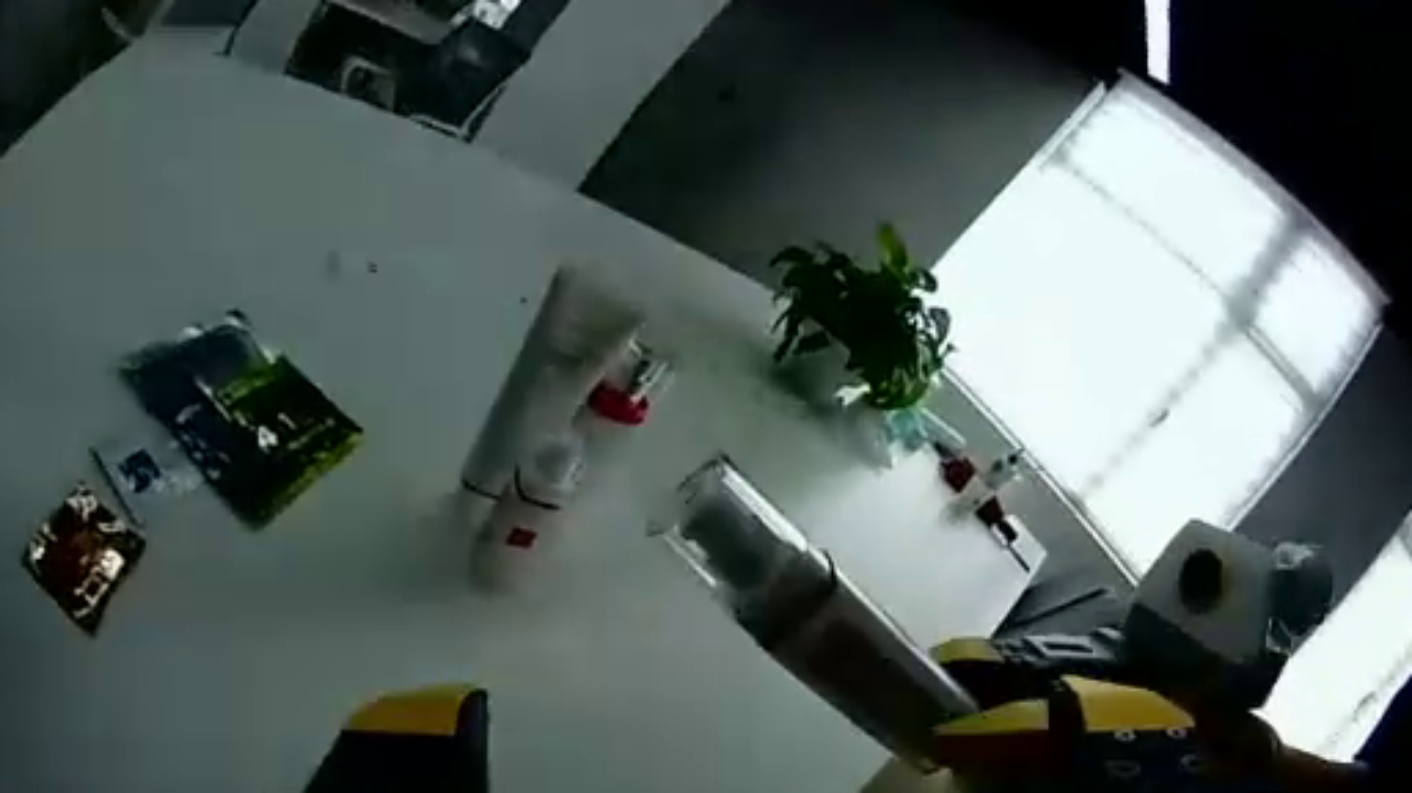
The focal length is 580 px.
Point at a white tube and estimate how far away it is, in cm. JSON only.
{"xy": [582, 329], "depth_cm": 29.5}
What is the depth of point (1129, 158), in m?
2.140
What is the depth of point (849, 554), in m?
0.720
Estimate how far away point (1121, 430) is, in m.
2.146
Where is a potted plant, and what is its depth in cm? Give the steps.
Pixel: (862, 329)
Edges: (841, 252), (879, 407)
Span in the image = sqrt((879 - 841)^2 + (407 - 252)^2) = 160 px
True span ≈ 32.5 cm
Depth = focal length * true span / span in the image = 580 * 32.5 / 160 = 117.8 cm
